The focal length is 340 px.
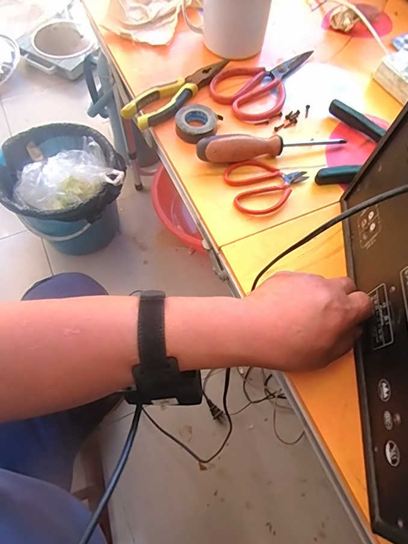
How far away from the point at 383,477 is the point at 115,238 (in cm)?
88.7

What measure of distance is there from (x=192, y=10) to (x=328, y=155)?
35.1 centimetres

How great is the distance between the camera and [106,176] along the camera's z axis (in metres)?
0.766

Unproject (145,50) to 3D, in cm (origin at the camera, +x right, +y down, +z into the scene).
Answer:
(-9.1, -34.6, 52.9)

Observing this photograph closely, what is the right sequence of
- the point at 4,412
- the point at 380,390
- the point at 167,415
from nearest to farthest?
1. the point at 4,412
2. the point at 380,390
3. the point at 167,415

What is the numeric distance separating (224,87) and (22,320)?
1.420ft

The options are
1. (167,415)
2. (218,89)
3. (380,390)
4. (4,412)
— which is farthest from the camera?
(167,415)

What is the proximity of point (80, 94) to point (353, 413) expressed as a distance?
135.3 centimetres

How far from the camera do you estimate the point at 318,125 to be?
0.478 metres

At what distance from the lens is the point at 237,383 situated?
838 millimetres

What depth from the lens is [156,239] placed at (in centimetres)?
103.0

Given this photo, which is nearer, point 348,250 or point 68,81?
point 348,250

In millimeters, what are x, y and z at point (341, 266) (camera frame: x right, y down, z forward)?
(156, -6, 384)

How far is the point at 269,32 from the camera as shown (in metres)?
0.556

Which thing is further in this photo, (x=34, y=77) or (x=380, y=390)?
(x=34, y=77)

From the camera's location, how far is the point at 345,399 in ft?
1.073

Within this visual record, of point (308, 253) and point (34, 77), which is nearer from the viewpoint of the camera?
point (308, 253)

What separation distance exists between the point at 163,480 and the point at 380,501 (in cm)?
57.8

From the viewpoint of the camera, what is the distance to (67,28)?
4.153ft

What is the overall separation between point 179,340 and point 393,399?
0.183 m

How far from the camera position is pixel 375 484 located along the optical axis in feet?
0.947

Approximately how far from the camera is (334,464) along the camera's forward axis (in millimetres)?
307

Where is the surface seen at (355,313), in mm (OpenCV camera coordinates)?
(130, 35, 290)
